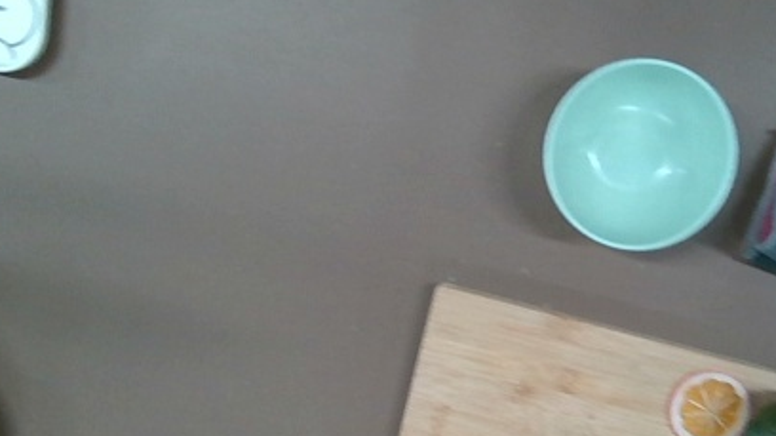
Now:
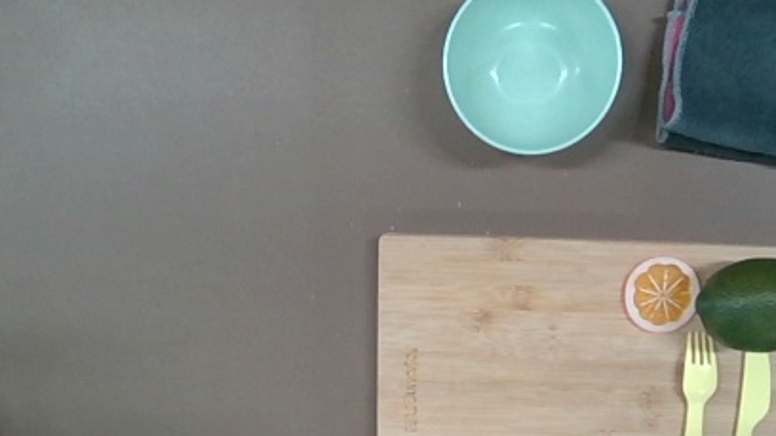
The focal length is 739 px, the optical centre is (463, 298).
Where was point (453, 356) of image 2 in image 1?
[484, 422]
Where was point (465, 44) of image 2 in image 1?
[573, 116]
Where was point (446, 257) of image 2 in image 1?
[500, 323]
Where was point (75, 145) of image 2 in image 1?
[146, 121]
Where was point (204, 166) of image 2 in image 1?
[274, 173]
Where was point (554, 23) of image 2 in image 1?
[669, 116]
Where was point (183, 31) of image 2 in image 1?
[284, 31]
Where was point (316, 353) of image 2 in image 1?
[345, 384]
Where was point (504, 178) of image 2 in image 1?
[578, 255]
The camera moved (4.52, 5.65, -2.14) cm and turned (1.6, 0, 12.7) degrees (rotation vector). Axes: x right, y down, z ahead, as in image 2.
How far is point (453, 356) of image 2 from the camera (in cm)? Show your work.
Match in image 1: (484, 422)
Lens distortion: small
Without the rotation = (484, 422) rotated by (-1.6, 0, -12.7) degrees = (513, 435)
Parallax in y = 435 - 356 = 79 px
Pixels from centre = 435 - 298 = 137 px
Depth = (focal length × move down - pixels from centre × move ahead) / parallax = (739 × 5.65 - 137 × (-2.14)) / 79 = (4175.35 - (-293.18)) / 79 = 4468.53 / 79 = 56.6 cm
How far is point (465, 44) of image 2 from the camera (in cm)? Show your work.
Match in image 1: (573, 116)
Lens distortion: small
Without the rotation = (573, 116) rotated by (-1.6, 0, -12.7) degrees = (532, 118)
Parallax in y = 118 - 44 = 74 px
Pixels from centre = 118 - 298 = -180 px
Depth = (focal length × move down - pixels from centre × move ahead) / parallax = (739 × 5.65 - (-180) × (-2.14)) / 74 = (4175.35 - 385.2) / 74 = 3790.15 / 74 = 51.2 cm
